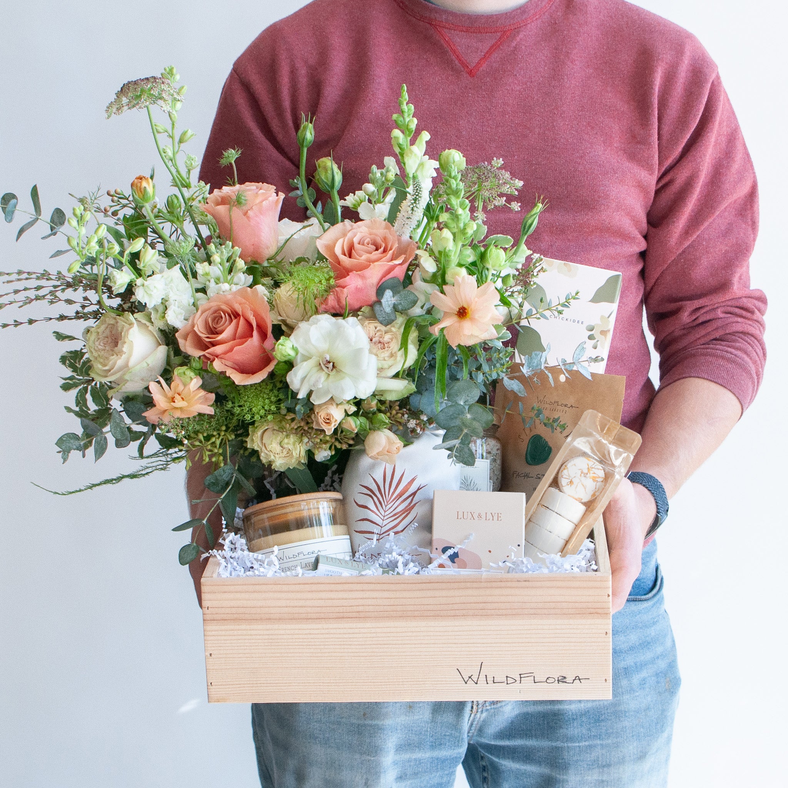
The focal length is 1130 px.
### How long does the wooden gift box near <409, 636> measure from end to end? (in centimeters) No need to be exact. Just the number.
31

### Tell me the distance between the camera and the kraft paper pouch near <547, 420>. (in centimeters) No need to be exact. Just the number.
97

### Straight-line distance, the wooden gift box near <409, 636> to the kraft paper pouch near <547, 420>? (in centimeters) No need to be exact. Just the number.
22

